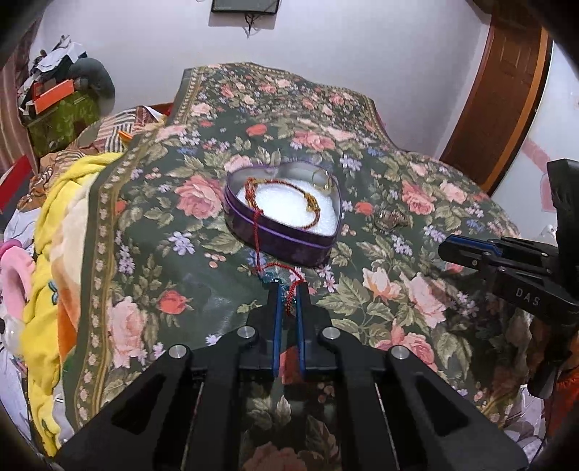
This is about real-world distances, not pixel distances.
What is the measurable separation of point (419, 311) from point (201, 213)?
20.6cm

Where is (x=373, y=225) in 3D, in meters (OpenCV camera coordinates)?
(0.087, -0.008, 0.222)

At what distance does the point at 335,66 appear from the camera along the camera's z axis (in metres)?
1.22

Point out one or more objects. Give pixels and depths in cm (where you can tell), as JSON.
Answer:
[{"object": "heart tin", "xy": [275, 246], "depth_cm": 16.4}, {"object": "necklace", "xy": [256, 235]}]

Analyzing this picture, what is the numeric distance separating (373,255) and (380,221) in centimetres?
6.0

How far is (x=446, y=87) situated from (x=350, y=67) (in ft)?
3.42

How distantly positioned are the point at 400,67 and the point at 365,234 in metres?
1.84

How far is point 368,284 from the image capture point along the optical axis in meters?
0.17

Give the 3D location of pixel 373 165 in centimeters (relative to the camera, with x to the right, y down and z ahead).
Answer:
(11.1, -9.1, 27.1)

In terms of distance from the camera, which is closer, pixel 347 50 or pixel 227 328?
pixel 227 328

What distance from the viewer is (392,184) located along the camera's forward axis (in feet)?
0.86

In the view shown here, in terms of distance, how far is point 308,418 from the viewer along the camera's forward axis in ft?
0.30

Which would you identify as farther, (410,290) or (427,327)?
(410,290)

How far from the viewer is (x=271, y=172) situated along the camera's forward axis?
0.20m

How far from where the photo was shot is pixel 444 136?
1767 mm

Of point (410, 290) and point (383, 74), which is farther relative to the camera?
point (383, 74)

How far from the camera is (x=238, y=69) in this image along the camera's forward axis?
59.4cm

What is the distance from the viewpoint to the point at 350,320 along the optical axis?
0.14 metres
